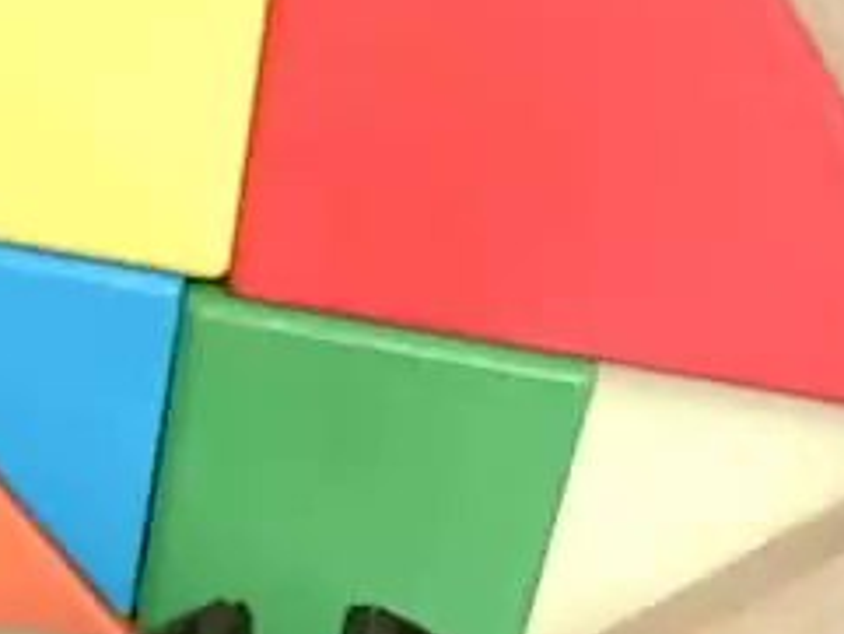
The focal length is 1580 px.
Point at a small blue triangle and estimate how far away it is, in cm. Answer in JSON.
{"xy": [43, 352], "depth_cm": 13.1}
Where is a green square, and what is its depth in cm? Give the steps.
Location: (355, 460)
Edges: (162, 459), (547, 536)
Size in the image = sqrt((547 - 162)^2 + (536 - 459)^2) = 393 px
True size: about 3.4 cm
Depth = focal length * true size / size in the image = 1580 * 3.4 / 393 = 13.7 cm
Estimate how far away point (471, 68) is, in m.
0.12
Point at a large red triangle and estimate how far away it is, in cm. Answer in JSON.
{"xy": [555, 124], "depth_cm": 12.3}
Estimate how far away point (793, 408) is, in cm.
14.0
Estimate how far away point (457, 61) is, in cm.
12.0
